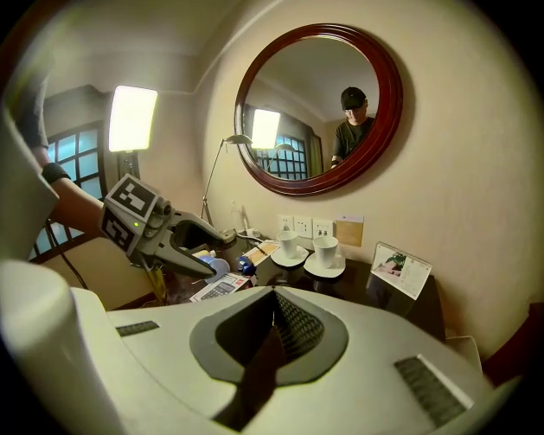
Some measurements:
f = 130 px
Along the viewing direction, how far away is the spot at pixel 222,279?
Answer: 401 millimetres.
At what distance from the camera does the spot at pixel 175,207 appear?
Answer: 1075 millimetres.
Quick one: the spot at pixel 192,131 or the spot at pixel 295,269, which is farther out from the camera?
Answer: The spot at pixel 192,131.
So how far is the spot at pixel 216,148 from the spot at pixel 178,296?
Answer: 952 millimetres.
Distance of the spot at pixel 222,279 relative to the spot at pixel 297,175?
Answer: 470 millimetres.
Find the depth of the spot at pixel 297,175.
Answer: 501 millimetres.
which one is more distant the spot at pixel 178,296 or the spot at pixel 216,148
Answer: The spot at pixel 216,148.
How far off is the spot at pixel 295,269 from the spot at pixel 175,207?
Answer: 1208 millimetres.
